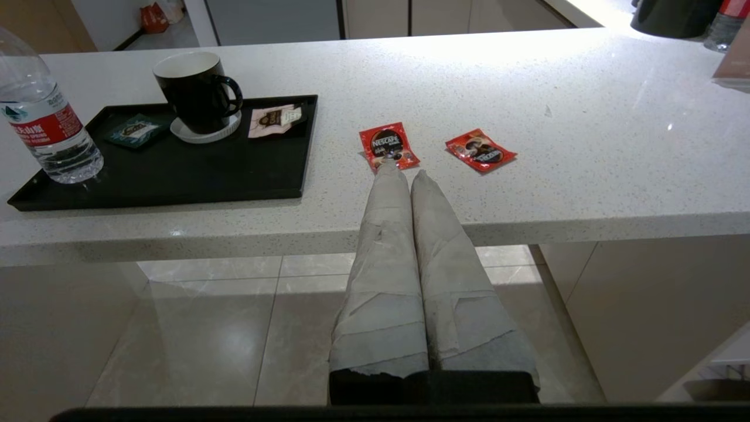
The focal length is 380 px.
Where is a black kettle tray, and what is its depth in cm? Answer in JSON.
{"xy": [173, 172], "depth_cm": 50.9}
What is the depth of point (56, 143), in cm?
45.4
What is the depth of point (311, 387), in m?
1.147
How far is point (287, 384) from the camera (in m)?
1.153
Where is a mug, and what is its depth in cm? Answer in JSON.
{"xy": [194, 82], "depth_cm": 50.5}
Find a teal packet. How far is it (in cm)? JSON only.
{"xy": [142, 128], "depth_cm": 58.1}
